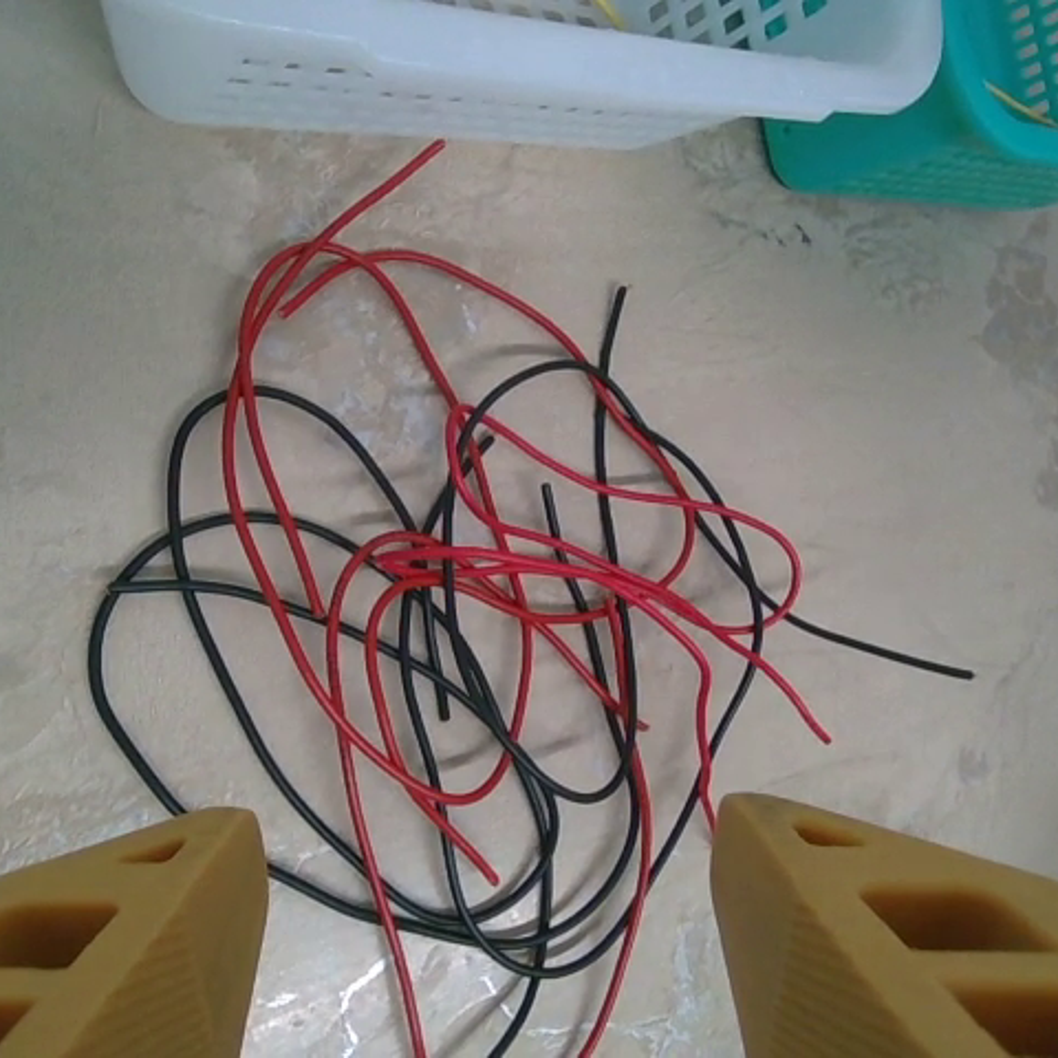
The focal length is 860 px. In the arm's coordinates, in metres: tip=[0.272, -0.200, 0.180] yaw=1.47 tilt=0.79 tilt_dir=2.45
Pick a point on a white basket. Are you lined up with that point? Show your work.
White basket: at (406, 67)
Spot straight below the gripper: (186, 742)
Gap right in the picture ≈ 0.015 m
Gap up in the picture ≈ 0.140 m
Picture right, in the arm's axes = (cos(yaw), sin(yaw)) = (cos(1.47), sin(1.47)) = (0.101, 0.995)
Picture up, in the arm's axes = (-sin(yaw), cos(yaw)) = (-0.995, 0.101)
Move = gap right × picture right + gap up × picture up = 0.015 × (0.101, 0.995) + 0.140 × (-0.995, 0.101) = (-0.138, 0.029) m
Target = tip + move = (0.272, -0.200) + (-0.138, 0.029) = (0.134, -0.171) m
Length of the move = √((-0.138)² + 0.029²) = 0.141 m
Lined up (within 0.02 m)? 0.141 ≥ 0.02, so no
